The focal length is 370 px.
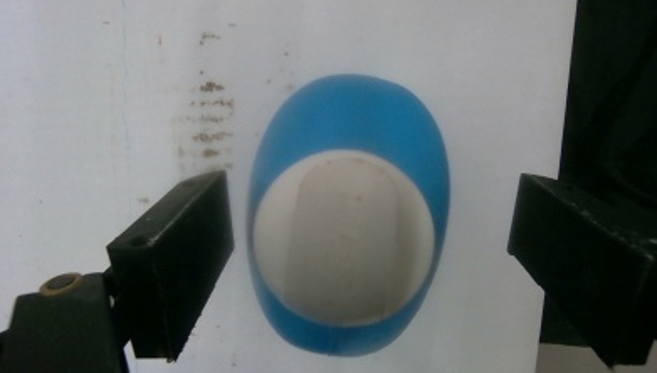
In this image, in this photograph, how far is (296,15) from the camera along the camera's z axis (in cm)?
24.0

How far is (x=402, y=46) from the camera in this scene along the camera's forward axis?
0.782ft

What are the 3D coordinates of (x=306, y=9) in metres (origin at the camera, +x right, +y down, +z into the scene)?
(-0.014, -0.118, 0.239)

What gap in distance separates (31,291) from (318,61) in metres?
0.277

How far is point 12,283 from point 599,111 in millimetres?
547

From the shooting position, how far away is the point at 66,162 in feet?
0.870

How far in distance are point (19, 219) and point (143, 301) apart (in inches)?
11.12

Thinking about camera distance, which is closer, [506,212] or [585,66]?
[506,212]

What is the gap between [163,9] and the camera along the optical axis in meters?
0.246

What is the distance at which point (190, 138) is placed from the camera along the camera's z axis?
25.6cm

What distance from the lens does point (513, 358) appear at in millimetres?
263

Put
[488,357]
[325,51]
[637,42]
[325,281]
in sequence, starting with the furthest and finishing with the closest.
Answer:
[637,42] > [488,357] > [325,51] > [325,281]

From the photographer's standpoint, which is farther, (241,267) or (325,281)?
(241,267)

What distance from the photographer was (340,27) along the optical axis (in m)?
0.239

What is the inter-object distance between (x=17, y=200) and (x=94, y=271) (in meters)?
0.077

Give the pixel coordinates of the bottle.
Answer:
(348, 121)

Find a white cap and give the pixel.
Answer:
[343, 239]

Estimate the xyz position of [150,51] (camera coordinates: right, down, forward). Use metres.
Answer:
(-0.123, -0.093, 0.250)

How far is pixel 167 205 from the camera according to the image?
0.265 feet
